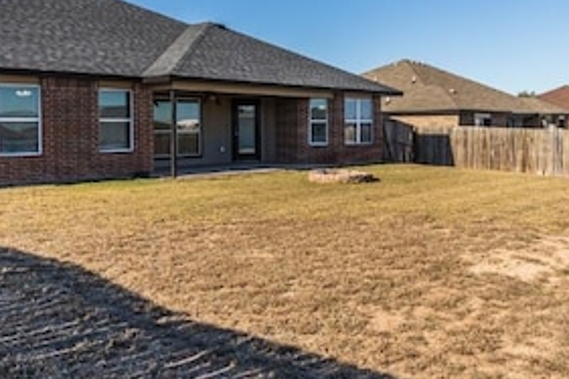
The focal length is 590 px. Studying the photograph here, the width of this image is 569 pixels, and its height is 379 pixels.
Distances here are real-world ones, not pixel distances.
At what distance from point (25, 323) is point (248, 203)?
6.66 metres

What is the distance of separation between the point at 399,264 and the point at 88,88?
1090cm

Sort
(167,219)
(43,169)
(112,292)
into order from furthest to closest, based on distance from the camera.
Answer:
(43,169), (167,219), (112,292)

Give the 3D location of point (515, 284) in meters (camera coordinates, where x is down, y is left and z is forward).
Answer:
(1.01, -2.49, 6.18)

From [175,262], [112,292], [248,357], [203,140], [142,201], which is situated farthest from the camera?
[203,140]

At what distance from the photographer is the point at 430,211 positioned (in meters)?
10.9

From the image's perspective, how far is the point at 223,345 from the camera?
15.3 ft

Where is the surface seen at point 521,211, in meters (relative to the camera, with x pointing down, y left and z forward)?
(0.42, -4.58, 10.96)

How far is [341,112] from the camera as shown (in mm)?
20818

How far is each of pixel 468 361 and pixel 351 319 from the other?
1.18 m

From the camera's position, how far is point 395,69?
3237 centimetres

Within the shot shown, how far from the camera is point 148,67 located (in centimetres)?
1637

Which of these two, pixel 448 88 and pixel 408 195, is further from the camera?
pixel 448 88

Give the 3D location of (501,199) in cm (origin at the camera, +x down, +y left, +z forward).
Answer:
(22, -483, 1263)

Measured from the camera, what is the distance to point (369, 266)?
692 centimetres

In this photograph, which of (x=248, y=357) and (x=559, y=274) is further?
(x=559, y=274)

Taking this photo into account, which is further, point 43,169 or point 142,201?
point 43,169

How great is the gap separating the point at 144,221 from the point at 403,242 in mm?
4114

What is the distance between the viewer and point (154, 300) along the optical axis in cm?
574

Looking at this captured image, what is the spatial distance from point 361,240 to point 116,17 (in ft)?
44.3

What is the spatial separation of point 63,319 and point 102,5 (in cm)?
1591

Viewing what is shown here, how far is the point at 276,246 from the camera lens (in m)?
7.96

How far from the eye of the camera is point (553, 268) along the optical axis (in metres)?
6.82
